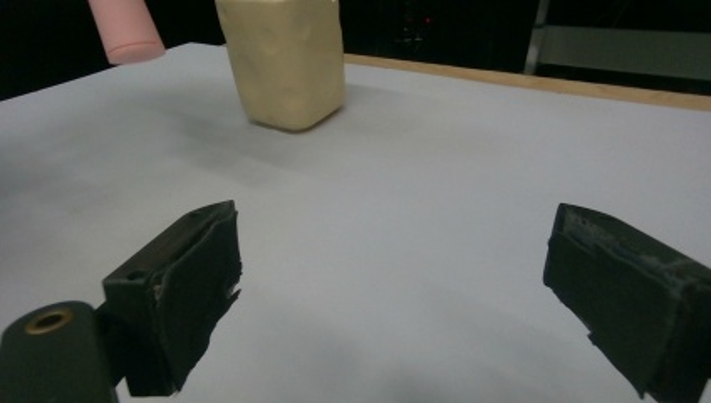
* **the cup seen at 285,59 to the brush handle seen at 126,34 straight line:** 11.5cm
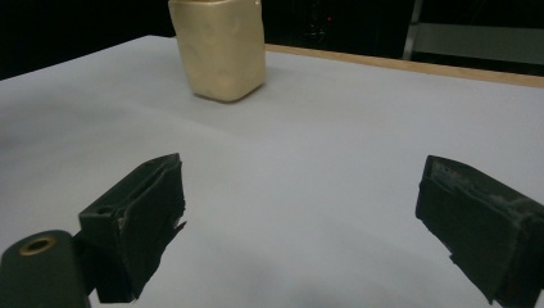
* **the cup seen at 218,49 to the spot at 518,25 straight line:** 163.6cm
